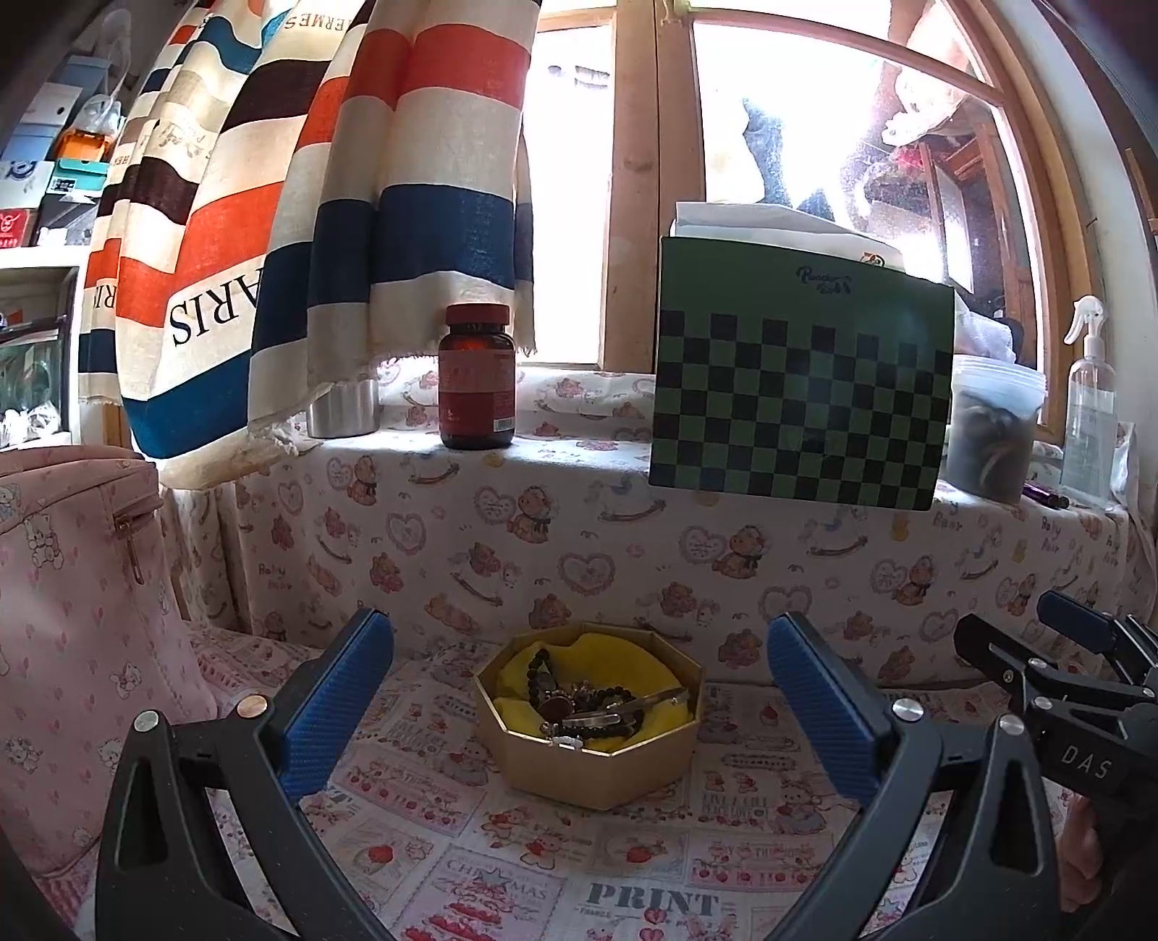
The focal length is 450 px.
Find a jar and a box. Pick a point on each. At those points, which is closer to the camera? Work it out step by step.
Jar: pixel (476, 354), depth ≈ 28.6 cm
Box: pixel (585, 779), depth ≈ 16.9 cm
Compare the depths: 16.9 < 28.6
Closer: box
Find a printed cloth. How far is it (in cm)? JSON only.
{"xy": [548, 530], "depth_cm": 27.8}
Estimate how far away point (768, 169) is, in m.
0.61
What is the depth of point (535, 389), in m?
0.38
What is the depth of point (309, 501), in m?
0.32
